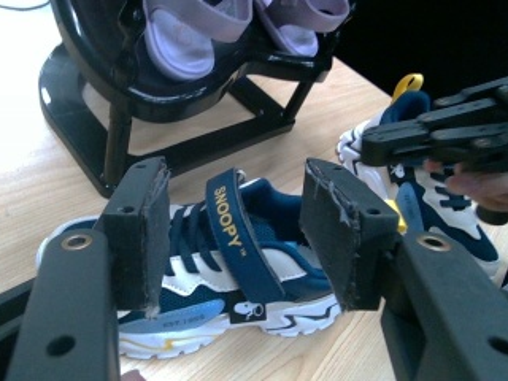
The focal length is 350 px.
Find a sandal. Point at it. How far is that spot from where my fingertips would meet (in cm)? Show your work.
Where the fingertips would meet: pixel (244, 196), depth: about 11.2 cm
Sandal: pixel (188, 23), depth: about 21.1 cm
Forward = object depth - fingertip depth = 21.1 - 11.2 = 9.9 cm
Right of the fingertips: about -2.6 cm
Down from the fingertips: about -10.5 cm
Total distance = sqrt(forward^2 + right^2 + down^2) = sqrt(9.9^2 + (-2.6)^2 + (-10.5)^2) = 14.7 cm
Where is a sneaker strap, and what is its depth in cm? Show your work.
Position in the image: (254, 275)
Edges: (215, 177), (264, 303)
Apparent span = sqrt((264 - 215)^2 + (303 - 177)^2) = 135 px
Actual span: about 7.7 cm
Depth = focal length * actual span / apparent span = 350 * 7.7 / 135 = 20.0 cm
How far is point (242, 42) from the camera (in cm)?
29.6
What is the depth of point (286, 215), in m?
0.222
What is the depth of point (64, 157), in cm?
30.4
